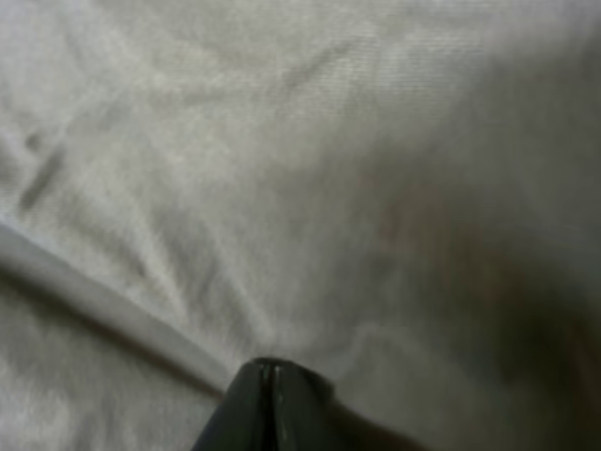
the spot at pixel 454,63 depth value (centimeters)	10.2
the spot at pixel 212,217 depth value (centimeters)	11.0
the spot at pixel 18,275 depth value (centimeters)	12.5
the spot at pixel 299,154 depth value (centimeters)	10.7
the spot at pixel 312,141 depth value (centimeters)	10.7
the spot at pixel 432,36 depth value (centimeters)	10.3
